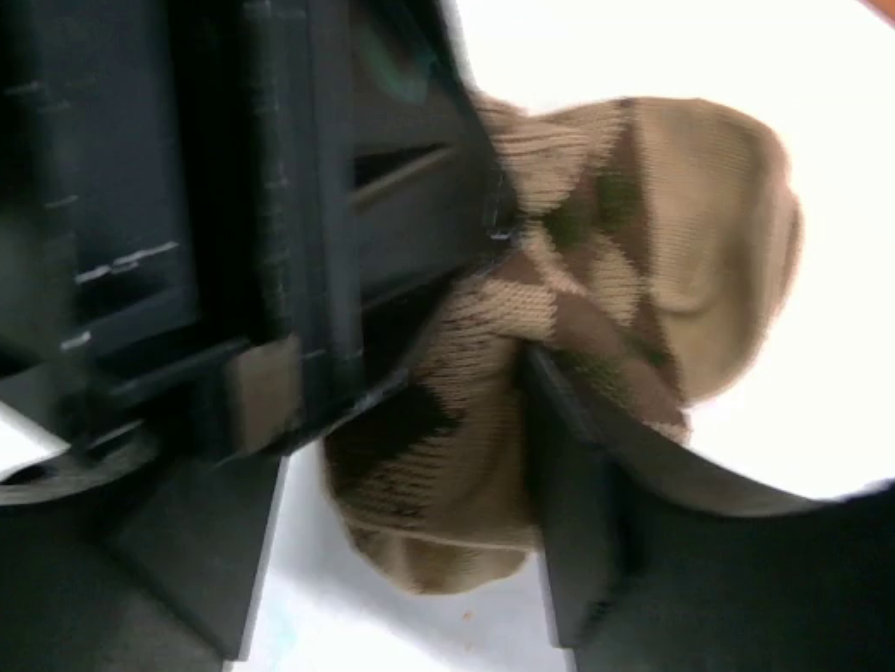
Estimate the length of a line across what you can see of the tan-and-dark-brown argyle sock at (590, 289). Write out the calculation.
True span: about 12.1 cm
Opposite edges: (453, 592), (676, 100)
Apparent span = sqrt((676 - 453)^2 + (592 - 100)^2) = 540 px
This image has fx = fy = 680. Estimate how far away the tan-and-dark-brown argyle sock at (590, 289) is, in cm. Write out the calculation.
Distance from the camera = focal length * true span / apparent span = 680 * 12.1 / 540 = 15.2 cm
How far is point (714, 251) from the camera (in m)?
0.150
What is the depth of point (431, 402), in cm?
12.4
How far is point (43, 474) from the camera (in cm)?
7.4
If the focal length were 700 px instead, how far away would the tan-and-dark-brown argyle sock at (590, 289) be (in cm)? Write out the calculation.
Distance from the camera = focal length * true span / apparent span = 700 * 12.1 / 540 = 15.7 cm
